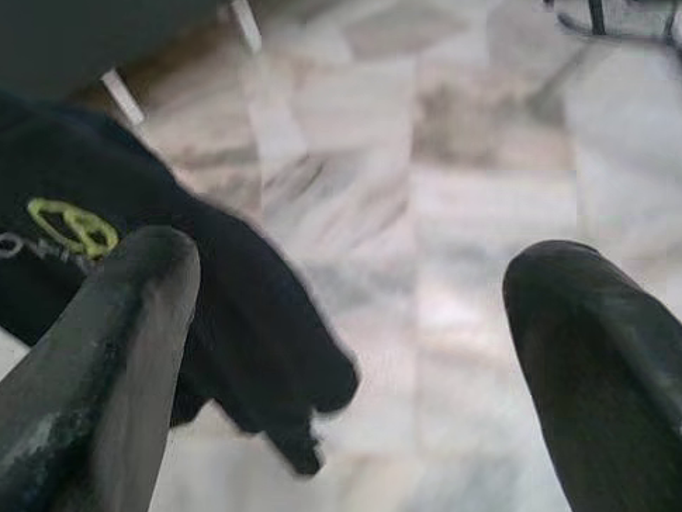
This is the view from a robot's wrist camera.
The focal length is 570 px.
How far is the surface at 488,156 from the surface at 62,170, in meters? 0.903 meters
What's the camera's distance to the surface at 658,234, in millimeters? Estimated at 914 millimeters.
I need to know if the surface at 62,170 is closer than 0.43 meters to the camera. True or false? true
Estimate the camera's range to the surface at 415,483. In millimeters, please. Close to 787 millimeters.
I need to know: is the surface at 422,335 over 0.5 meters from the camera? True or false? true
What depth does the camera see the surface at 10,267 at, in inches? I'd estimate 17.5 inches.
